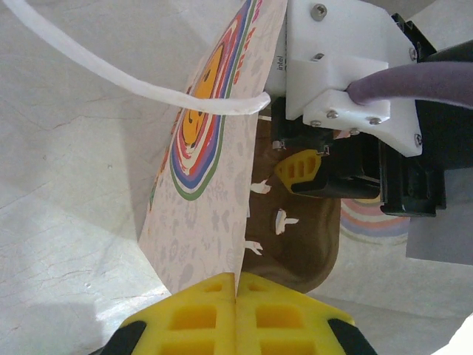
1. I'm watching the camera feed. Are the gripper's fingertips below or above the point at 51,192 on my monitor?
Below.
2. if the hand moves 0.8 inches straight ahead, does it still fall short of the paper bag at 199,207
Yes.
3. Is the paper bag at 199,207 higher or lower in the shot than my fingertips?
Higher.
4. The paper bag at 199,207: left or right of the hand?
Left.
